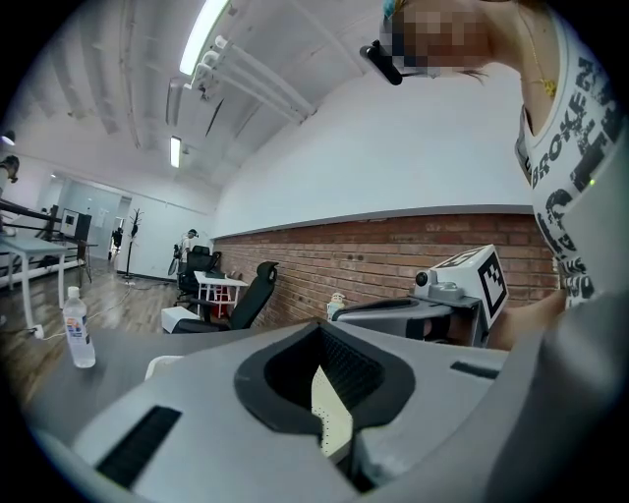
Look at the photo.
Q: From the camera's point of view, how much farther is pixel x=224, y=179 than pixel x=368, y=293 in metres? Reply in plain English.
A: Roughly 2.78 m farther from the camera.
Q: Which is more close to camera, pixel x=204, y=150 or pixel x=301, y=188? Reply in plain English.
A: Closer: pixel x=301, y=188
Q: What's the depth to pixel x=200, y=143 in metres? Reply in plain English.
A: Estimated at 2.26 m.
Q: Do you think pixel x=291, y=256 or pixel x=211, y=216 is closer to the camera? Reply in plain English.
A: I'd say pixel x=291, y=256.
